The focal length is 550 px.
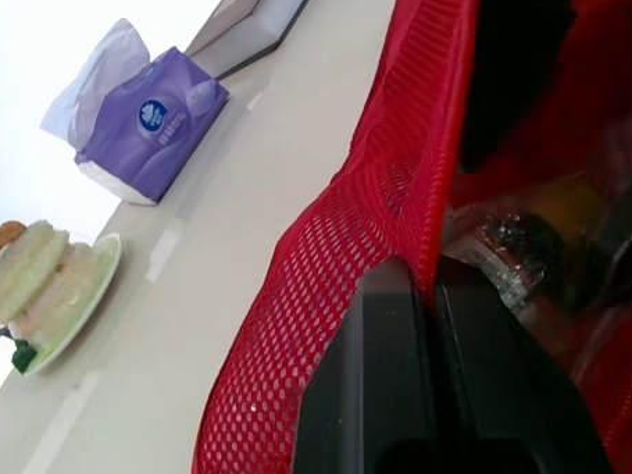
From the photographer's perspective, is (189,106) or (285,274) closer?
(285,274)

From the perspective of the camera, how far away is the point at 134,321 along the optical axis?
34.6 centimetres

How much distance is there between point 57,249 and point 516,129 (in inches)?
13.88

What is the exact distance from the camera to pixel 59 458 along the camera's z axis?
0.313 metres

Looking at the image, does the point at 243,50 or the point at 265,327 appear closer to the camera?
the point at 265,327

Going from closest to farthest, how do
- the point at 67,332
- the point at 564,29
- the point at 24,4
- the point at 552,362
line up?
1. the point at 552,362
2. the point at 564,29
3. the point at 67,332
4. the point at 24,4

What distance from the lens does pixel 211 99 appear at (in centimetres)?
47.8

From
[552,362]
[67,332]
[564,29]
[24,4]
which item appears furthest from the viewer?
[24,4]

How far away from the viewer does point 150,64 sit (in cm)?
46.9

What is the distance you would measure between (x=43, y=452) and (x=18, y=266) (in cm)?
12.8

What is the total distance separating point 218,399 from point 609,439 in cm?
9.0

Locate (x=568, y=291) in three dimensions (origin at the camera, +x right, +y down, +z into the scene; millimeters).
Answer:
(56, 12, 116)

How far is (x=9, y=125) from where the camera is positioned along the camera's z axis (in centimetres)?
68.0

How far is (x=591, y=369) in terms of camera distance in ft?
0.376

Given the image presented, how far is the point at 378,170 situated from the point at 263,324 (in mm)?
53

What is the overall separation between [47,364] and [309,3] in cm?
36.2

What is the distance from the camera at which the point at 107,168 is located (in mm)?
442

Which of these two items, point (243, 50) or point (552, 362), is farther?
point (243, 50)

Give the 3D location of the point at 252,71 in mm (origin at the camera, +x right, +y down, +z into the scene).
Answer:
(-57, -149, 495)

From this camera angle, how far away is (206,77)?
1.557 ft

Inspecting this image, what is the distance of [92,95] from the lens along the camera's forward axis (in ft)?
1.512

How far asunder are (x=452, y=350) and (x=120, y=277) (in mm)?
391

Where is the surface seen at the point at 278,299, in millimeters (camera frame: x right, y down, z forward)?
(-9, 16, 141)
